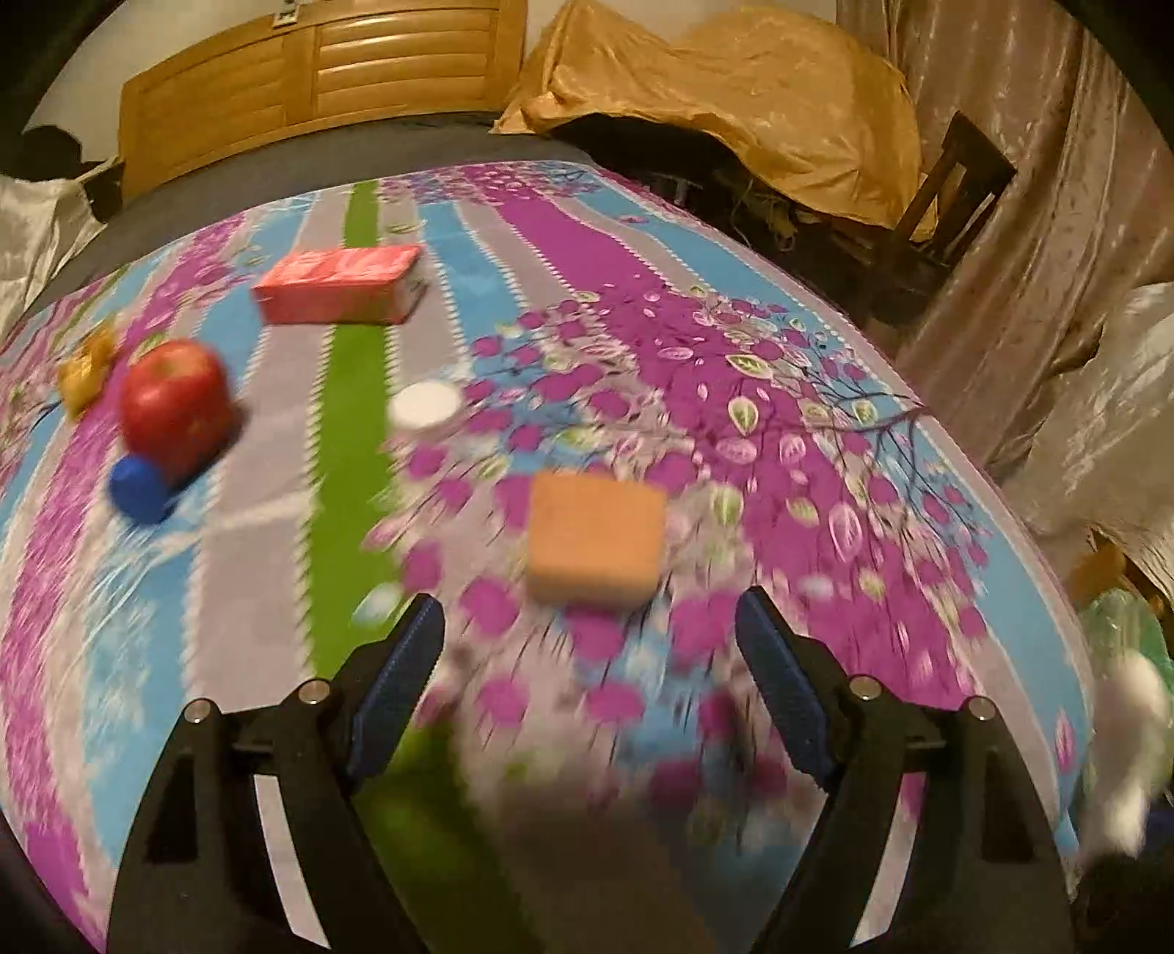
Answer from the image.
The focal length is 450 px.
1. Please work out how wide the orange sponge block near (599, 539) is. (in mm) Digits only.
46
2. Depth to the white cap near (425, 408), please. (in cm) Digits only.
21.1
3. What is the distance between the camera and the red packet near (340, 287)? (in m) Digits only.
0.251
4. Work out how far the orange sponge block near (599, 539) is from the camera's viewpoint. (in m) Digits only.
0.144
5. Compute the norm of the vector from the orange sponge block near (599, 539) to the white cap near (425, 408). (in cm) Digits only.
12.2
